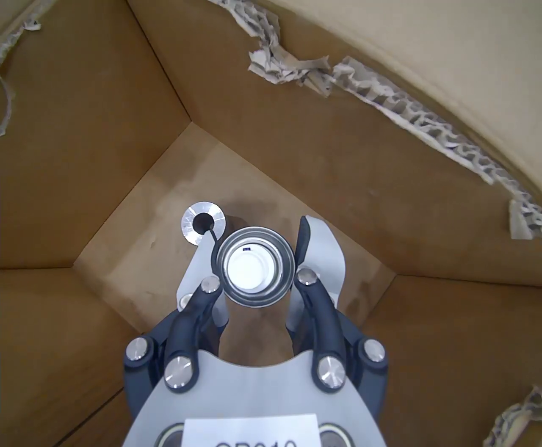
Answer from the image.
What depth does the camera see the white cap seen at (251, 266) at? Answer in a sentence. The white cap seen at (251, 266) has a depth from the camera of 103 millimetres.
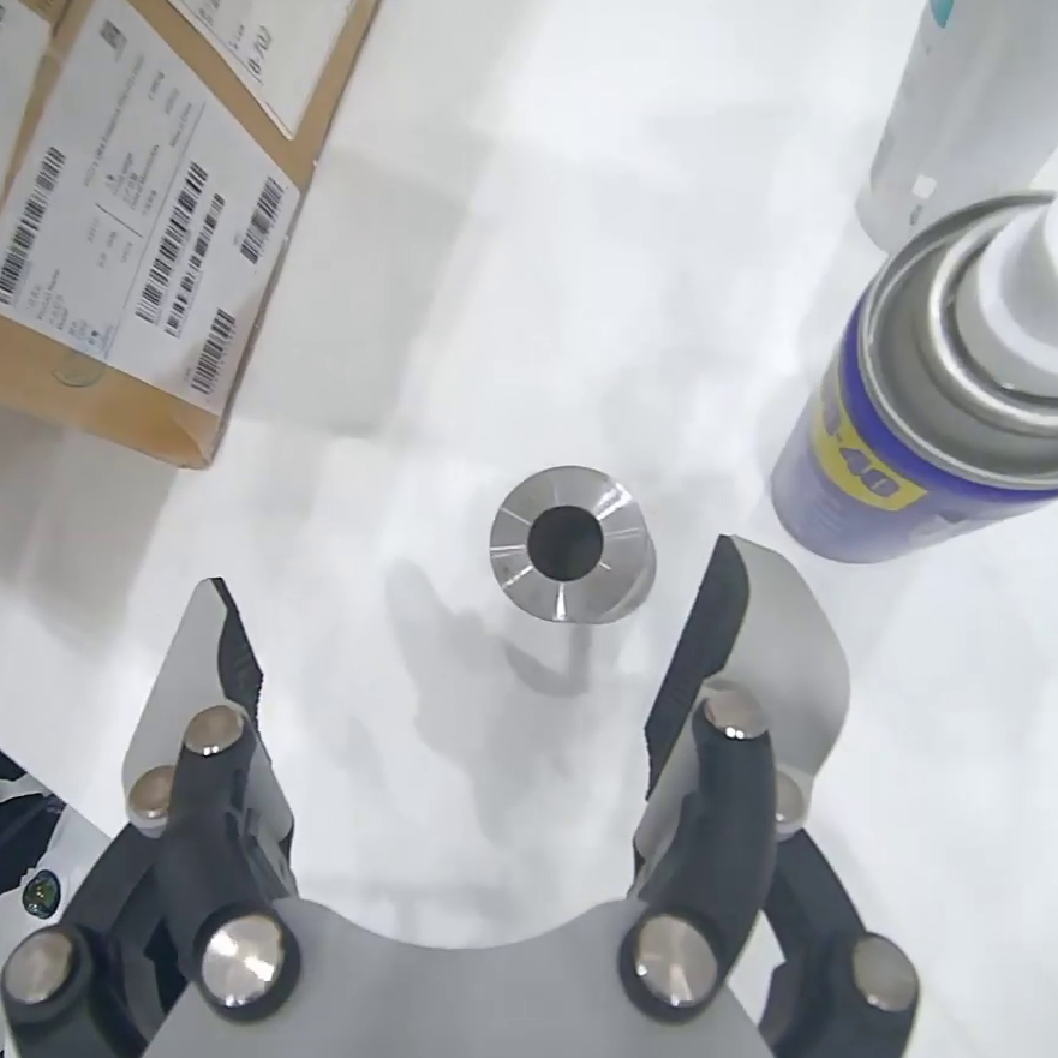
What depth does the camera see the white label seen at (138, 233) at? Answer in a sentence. The white label seen at (138, 233) has a depth from the camera of 187 millimetres.
